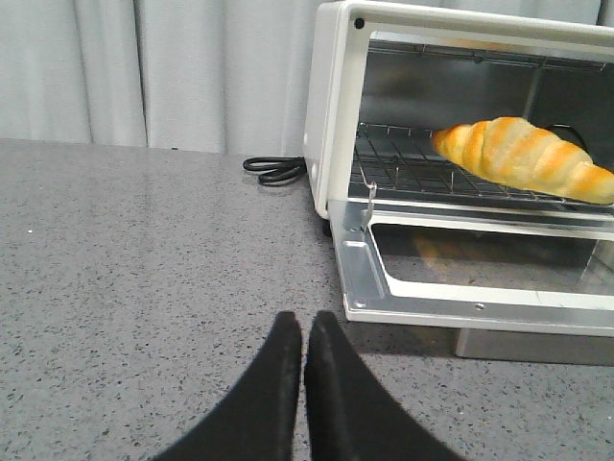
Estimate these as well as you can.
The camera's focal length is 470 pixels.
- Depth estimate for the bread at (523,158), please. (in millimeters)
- 380 millimeters
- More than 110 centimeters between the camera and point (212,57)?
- no
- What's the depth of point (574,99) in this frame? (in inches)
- 21 inches
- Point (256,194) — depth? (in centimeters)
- 53 centimeters
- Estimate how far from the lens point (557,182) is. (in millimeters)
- 378 millimeters
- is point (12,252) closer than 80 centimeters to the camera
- yes
